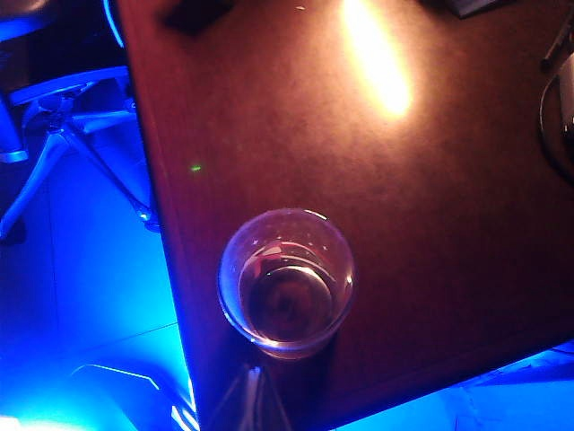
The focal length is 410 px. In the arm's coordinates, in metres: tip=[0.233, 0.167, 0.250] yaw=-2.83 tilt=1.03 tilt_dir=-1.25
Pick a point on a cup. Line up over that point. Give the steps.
Cup: at (285, 291)
Going straight down, the gripper lands at: (282, 409)
Gap right in the picture ≈ 0.000 m
Gap up in the picture ≈ 0.081 m
Picture right, in the arm's axes = (cos(yaw), sin(yaw)) = (cos(-2.83), sin(-2.83)) = (-0.952, -0.307)
Picture up, in the arm's axes = (-sin(yaw), cos(yaw)) = (0.307, -0.952)
Move = gap right × picture right + gap up × picture up = 0.000 × (-0.952, -0.307) + 0.081 × (0.307, -0.952) = (0.025, -0.077) m
New position = tip + move = (0.233, 0.167) + (0.025, -0.077) = (0.258, 0.090) m
Length of the move = √(0.025² + (-0.077)²) = 0.081 m
Already lined up (within 0.02 m)? 0.081 ≥ 0.02, so no
